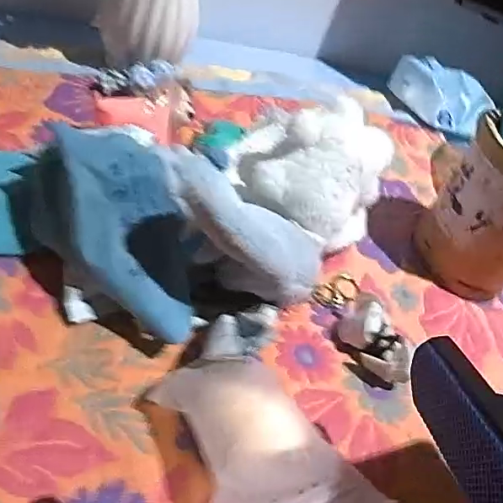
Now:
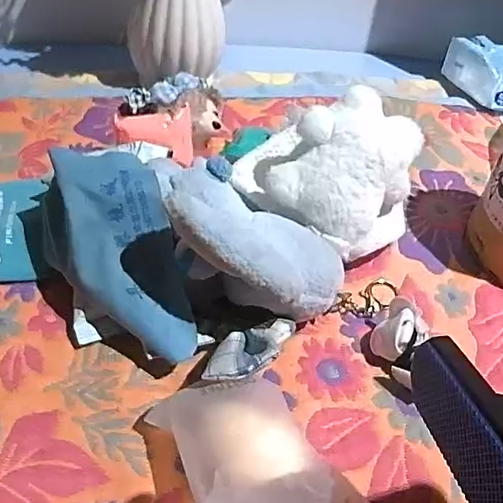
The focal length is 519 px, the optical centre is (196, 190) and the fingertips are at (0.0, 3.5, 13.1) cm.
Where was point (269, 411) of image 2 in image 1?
[266, 390]
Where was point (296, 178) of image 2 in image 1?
[283, 175]
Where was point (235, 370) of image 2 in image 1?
[236, 350]
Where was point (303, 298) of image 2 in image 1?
[292, 287]
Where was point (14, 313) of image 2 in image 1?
out of view
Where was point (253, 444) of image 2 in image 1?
[259, 420]
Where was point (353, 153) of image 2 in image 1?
[337, 158]
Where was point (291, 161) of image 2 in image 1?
[275, 159]
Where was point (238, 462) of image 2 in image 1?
[249, 436]
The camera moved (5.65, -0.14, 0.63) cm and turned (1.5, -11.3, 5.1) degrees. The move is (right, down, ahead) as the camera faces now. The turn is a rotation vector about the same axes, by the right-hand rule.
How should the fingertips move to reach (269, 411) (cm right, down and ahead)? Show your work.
Match in image 1: (266, 390)
Lens distortion: large, but it has little effect on this depth
Without the rotation = (266, 390) rotated by (-1.5, 11.3, -5.1) degrees = (396, 404)
Shift in x = 396 - 269 = 127 px
Pixels from centre = 396 - 196 = 200 px
Depth = (focal length * move right - pixels from centre * move ahead) / shift = (519 * 5.65 - 200 * 0.63) / 127 = (2932.35 - 126) / 127 = 2806.35 / 127 = 22.1 cm
Right of the camera: about 3.3 cm
Down from the camera: about 10.1 cm
From the fingertips = (right, down, depth) - fingertips = (3.3, 10.1, 22.1) - (0.0, 3.5, 13.1) = (3.3, 6.6, 9.0) cm
Between the fingers? no
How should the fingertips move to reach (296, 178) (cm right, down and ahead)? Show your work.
Match in image 1: (283, 175)
Lens distortion: small
Without the rotation = (283, 175) rotated by (-1.5, 11.3, -5.1) degrees = (392, 175)
Shift in x = 392 - 296 = 96 px
Pixels from centre = 392 - 196 = 196 px
Depth = (focal length * move right - pixels from centre * move ahead) / shift = (519 * 5.65 - 196 * 0.63) / 96 = (2932.35 - 123.48) / 96 = 2808.87 / 96 = 29.3 cm
Right of the camera = (x - centre x) * depth / focal length = (296 - 196) * 29.3 / 519 = 5.6 cm
Down from the camera = (y - centre y) * depth / focal length = (178 - 190) * 29.3 / 519 = -0.7 cm
From the fingertips = (right, down, depth) - fingertips = (5.6, -0.7, 29.3) - (0.0, 3.5, 13.1) = (5.6, -4.2, 16.2) cm
Between the fingers? no
